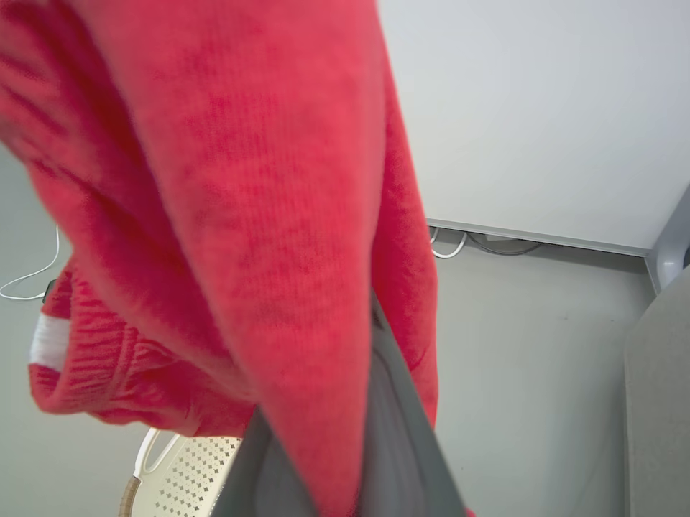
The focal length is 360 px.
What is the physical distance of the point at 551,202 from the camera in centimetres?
61.1

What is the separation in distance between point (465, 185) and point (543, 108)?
0.584ft

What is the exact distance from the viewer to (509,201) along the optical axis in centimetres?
64.0

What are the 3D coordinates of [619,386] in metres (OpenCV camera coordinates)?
(0.419, 0.196, 0.523)

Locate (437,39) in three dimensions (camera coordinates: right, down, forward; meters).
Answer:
(0.134, -0.321, 0.504)

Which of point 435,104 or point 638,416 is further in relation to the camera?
point 435,104

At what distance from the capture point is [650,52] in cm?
42.2

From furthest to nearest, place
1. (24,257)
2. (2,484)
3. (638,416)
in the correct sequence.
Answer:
(24,257) → (2,484) → (638,416)

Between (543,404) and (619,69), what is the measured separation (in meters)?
0.481

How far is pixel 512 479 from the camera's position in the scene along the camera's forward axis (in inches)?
18.08

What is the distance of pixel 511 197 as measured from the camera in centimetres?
63.3

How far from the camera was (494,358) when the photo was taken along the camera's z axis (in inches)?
22.94

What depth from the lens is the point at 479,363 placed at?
1.898 feet

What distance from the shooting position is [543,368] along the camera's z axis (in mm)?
559

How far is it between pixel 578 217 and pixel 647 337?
0.923ft

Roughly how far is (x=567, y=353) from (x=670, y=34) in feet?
1.520

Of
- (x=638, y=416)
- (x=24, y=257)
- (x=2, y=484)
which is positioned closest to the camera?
(x=638, y=416)

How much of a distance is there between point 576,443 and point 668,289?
0.804 ft

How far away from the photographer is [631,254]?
24.59 inches

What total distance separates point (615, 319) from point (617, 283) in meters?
0.086

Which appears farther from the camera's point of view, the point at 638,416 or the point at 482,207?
the point at 482,207

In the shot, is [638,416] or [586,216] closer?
[638,416]

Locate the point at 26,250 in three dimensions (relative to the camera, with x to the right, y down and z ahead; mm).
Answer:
(-920, -22, 971)
